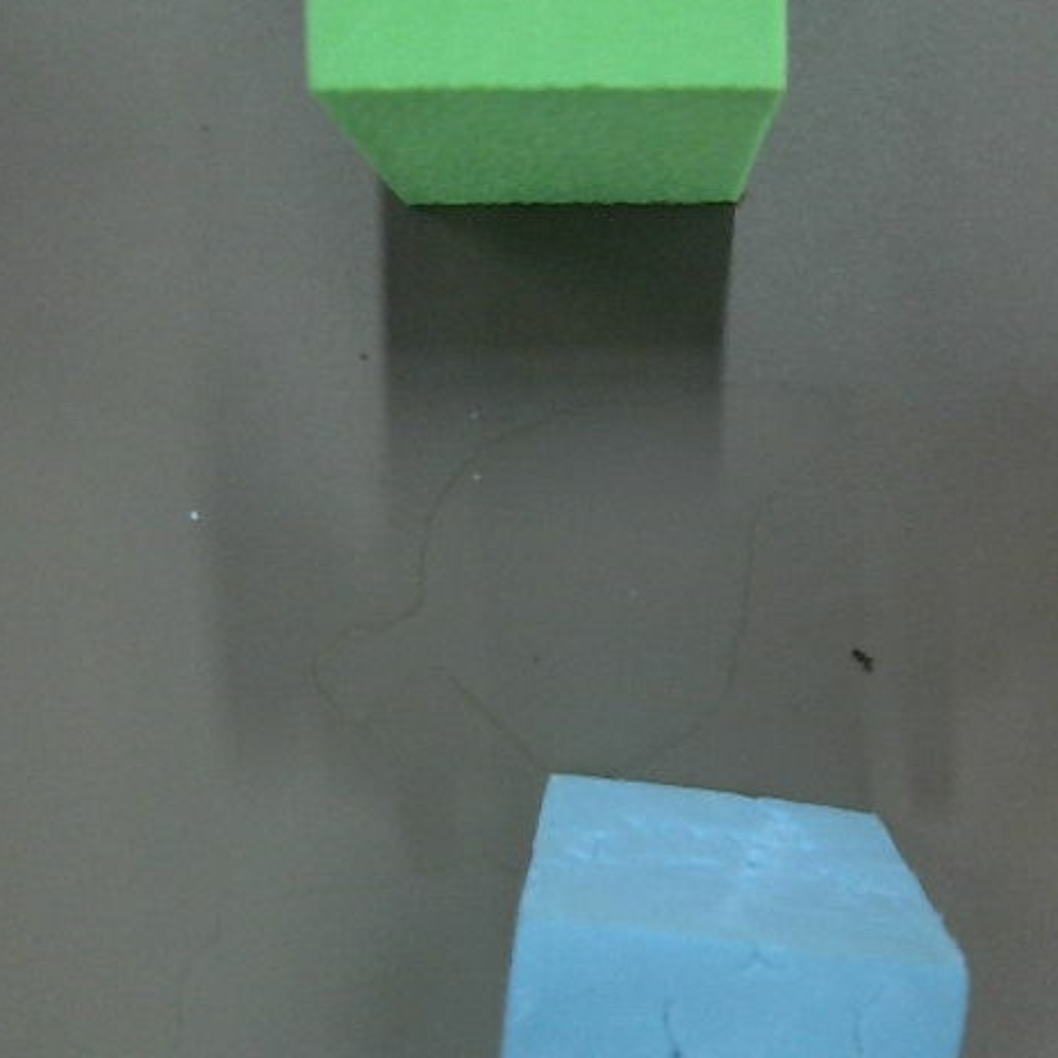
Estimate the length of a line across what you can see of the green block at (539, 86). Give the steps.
Physical size ≈ 5.9 cm
Opposite edges: (310, 86), (786, 86)
Size in the image = 786 − 310 = 476 px
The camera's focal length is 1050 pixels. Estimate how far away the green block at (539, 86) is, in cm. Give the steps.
Distance from the camera = focal length × physical size ÷ size in the image = 1050 × 5.9 ÷ 476 = 13.0 cm
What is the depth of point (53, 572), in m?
0.193
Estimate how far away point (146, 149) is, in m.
0.189
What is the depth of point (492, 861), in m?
0.197
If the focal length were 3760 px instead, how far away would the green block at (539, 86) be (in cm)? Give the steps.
Distance from the camera = focal length × physical size ÷ size in the image = 3760 × 5.9 ÷ 476 = 46.6 cm
